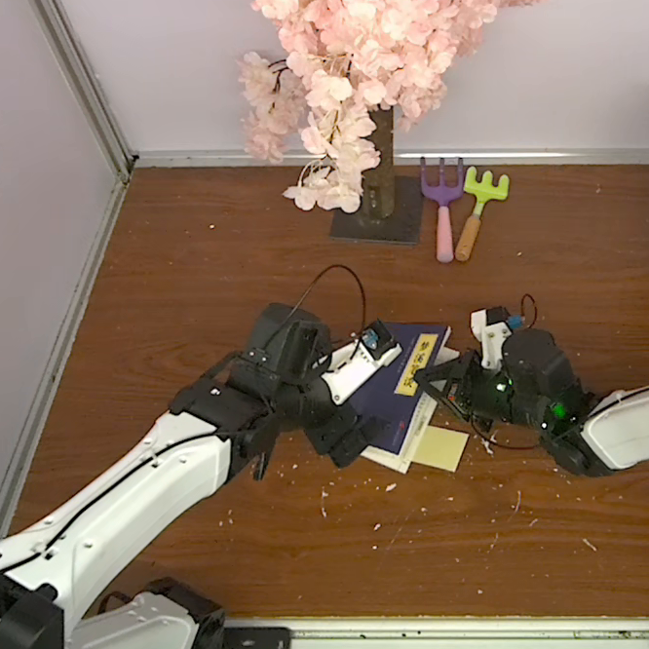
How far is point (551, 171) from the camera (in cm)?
123.3
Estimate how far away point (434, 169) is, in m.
1.218
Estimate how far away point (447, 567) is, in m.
0.822
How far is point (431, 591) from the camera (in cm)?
80.1
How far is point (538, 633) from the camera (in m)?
0.783
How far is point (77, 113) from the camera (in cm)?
115.2
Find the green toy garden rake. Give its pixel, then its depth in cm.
(481, 192), 118.9 cm
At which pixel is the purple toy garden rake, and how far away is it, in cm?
(442, 193), 118.7 cm
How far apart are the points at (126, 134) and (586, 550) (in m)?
0.995
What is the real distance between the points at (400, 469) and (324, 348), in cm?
21.1
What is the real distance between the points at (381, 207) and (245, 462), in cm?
56.9
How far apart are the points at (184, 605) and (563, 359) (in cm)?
43.4
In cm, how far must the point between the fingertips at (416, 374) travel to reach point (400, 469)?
11.8
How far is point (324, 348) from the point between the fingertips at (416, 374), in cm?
16.9
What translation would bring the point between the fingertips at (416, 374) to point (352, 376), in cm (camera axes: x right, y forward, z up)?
-6.9, -16.0, 3.3
